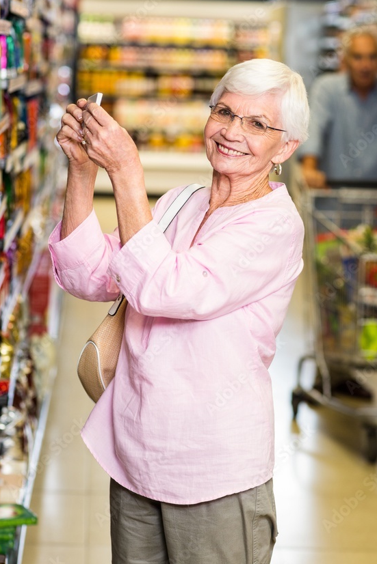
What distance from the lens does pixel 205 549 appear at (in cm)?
179

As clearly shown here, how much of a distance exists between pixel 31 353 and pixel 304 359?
1.52 meters

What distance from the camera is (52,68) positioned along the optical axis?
5.67m

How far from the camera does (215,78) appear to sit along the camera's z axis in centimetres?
1149

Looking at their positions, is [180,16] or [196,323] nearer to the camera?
[196,323]

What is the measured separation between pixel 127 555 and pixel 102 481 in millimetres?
1810

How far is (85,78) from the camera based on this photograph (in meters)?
11.2

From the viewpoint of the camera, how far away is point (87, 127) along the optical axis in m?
1.59

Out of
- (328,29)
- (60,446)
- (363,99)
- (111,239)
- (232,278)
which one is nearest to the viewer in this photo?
(232,278)

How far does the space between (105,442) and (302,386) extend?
3084 millimetres

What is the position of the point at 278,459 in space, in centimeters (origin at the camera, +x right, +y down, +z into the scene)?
(43, 85, 399)

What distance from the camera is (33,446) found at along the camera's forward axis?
336 centimetres

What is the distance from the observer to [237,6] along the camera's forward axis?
11.1 meters

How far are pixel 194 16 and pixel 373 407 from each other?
7822mm

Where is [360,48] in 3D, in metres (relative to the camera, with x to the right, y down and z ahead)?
(1.04, -1.41, 4.97)

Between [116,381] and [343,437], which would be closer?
[116,381]

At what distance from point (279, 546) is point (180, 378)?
5.73 feet

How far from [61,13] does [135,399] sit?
18.2 ft

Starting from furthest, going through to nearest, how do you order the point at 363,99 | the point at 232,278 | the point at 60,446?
the point at 363,99 → the point at 60,446 → the point at 232,278

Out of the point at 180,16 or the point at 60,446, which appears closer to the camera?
the point at 60,446

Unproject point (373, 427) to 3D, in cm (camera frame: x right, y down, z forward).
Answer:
(87, 68, 392)

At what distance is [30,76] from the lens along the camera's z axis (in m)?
3.98

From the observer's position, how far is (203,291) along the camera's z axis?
160 cm
